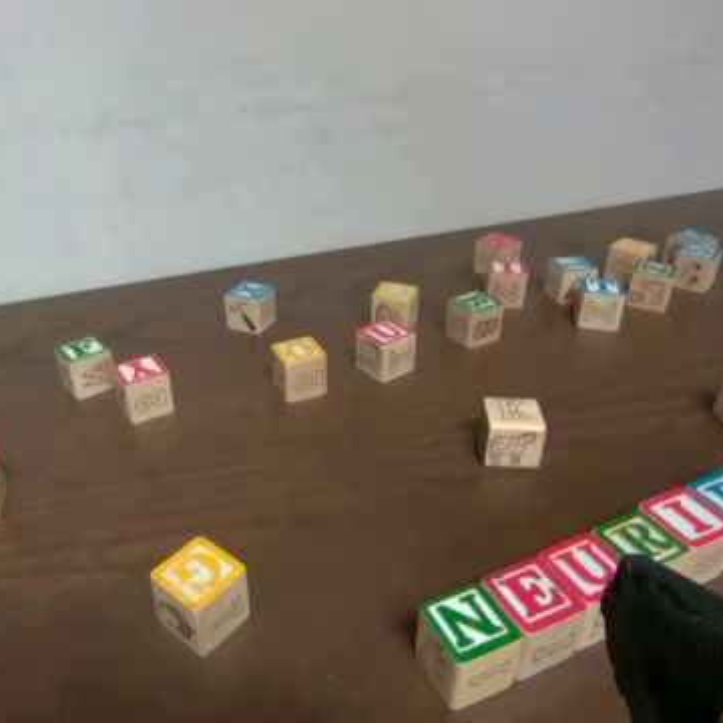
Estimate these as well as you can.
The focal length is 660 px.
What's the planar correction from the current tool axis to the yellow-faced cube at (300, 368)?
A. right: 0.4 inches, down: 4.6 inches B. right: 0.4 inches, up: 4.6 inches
A

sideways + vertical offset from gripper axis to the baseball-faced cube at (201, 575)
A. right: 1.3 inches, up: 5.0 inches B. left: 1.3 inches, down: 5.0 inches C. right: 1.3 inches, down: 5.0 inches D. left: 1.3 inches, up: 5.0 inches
B

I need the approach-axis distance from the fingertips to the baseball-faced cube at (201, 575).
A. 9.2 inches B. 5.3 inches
B

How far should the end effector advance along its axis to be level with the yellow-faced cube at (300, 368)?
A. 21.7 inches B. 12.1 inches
B

